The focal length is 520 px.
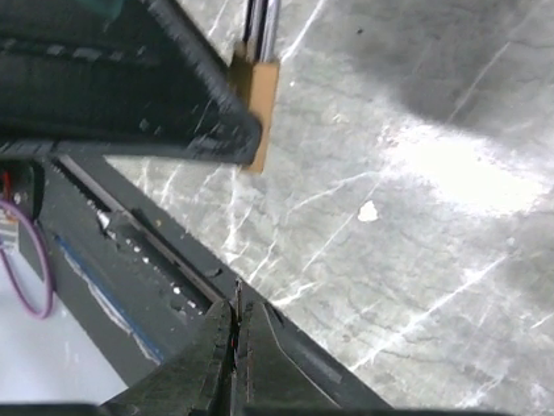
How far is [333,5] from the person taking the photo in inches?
8.66

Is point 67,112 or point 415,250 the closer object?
point 67,112

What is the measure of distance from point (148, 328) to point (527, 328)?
0.262 metres

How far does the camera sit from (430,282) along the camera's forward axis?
202mm

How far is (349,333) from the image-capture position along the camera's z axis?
23.4cm

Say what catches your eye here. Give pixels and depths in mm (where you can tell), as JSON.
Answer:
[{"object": "key", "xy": [237, 307]}, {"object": "padlock", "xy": [259, 77], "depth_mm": 140}]

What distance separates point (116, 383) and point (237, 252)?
20.5cm

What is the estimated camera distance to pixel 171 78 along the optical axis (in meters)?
0.131

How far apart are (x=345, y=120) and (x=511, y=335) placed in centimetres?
10.5

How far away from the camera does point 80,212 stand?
0.417m

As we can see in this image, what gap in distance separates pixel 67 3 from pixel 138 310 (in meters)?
0.284

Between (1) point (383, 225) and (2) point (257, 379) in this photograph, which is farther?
(1) point (383, 225)

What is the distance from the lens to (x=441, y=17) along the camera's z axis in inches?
7.40

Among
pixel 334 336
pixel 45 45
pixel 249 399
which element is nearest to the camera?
pixel 249 399

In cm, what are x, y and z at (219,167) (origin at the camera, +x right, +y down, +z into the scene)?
(-3.2, -2.2, 28.5)

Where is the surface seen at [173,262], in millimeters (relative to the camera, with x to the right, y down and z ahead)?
(-71, 37, 349)

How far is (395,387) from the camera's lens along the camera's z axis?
21.9 cm

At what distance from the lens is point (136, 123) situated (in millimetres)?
133
